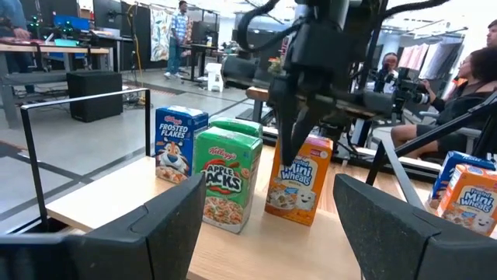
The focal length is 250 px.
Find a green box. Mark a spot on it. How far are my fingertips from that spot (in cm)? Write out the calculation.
Where the fingertips would meet: pixel (273, 185), depth ≈ 11.0 cm
Green box: pixel (227, 180), depth ≈ 32.0 cm
Forward = object depth - fingertip depth = 32.0 - 11.0 = 21.0 cm
Right of the fingertips ≈ -3.8 cm
Down from the fingertips ≈ 3.0 cm
Total distance = sqrt(forward^2 + right^2 + down^2) = sqrt(21.0^2 + (-3.8)^2 + 3.0^2) = 21.6 cm
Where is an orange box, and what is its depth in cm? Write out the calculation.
Pixel: (299, 183)
Opposite edges: (272, 171), (323, 183)
Apparent span = sqrt((323 - 272)^2 + (183 - 171)^2) = 52 px
Actual span ≈ 7.1 cm
Distance from the camera = focal length * actual span / apparent span = 250 * 7.1 / 52 = 34.1 cm
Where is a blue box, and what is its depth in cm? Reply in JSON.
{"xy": [175, 144], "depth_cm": 40.1}
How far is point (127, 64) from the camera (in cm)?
400.7
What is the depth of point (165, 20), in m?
4.241
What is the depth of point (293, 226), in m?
0.358
